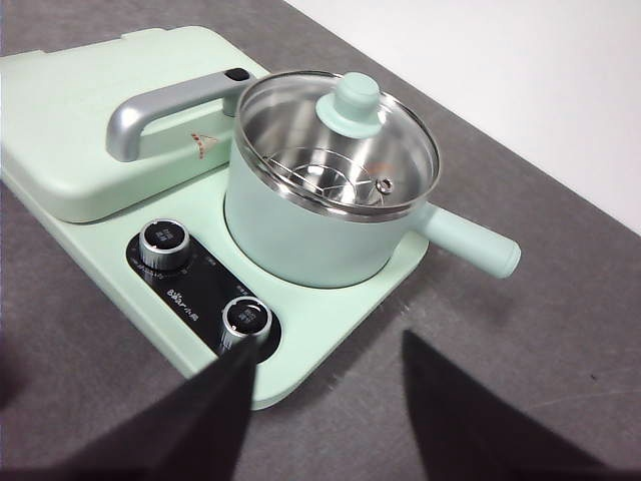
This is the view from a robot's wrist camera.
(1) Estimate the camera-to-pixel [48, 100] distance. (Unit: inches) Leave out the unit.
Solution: 13.8
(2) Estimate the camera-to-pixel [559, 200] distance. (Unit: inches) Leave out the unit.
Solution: 24.8
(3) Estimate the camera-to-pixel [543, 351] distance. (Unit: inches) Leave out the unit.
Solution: 17.6
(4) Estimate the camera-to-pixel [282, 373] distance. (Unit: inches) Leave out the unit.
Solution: 11.8
